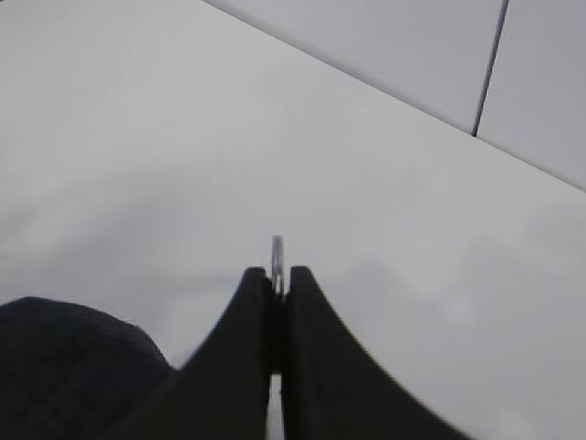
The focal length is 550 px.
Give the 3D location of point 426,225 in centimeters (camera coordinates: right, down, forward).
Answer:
(9.0, 0.4, 37.3)

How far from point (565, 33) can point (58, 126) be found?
39.6 centimetres

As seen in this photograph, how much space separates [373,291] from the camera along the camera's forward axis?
34.4 cm

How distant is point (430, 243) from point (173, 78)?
0.287 metres

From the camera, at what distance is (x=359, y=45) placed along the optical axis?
457 mm

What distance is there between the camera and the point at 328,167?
16.31 inches

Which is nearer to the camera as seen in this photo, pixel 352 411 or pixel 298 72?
pixel 352 411

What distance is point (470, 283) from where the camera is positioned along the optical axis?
342 millimetres

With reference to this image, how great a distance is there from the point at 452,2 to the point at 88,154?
302 millimetres

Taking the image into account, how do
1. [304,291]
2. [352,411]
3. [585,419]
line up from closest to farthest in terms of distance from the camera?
1. [352,411]
2. [304,291]
3. [585,419]

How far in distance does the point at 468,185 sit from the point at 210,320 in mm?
203

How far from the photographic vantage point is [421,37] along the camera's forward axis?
0.402m

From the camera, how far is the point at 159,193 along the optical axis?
412 mm

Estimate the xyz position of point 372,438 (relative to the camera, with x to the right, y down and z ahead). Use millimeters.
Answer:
(9, 25, 64)

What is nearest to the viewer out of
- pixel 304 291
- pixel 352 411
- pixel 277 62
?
pixel 352 411

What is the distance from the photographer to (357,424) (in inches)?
2.64

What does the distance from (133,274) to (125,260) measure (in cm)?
1.5

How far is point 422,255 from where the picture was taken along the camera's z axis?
35.7 cm

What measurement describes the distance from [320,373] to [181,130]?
1.315ft

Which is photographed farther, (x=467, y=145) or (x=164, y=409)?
(x=467, y=145)

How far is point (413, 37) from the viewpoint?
1.338 ft

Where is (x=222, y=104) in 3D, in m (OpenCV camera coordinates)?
(-0.062, -0.102, 0.474)
